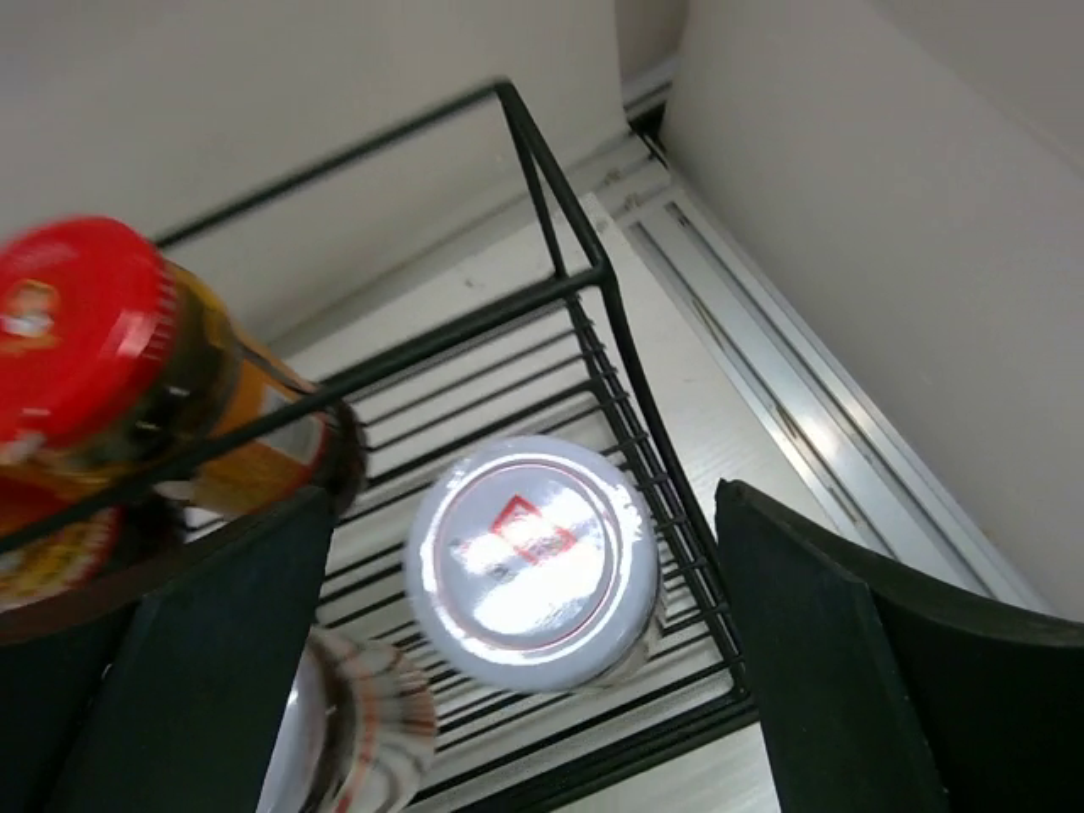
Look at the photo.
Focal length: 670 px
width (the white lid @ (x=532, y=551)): 6 cm.
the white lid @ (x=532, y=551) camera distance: 16 cm.
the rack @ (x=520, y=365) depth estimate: 45 cm.
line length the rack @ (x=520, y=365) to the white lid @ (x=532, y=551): 30 cm.
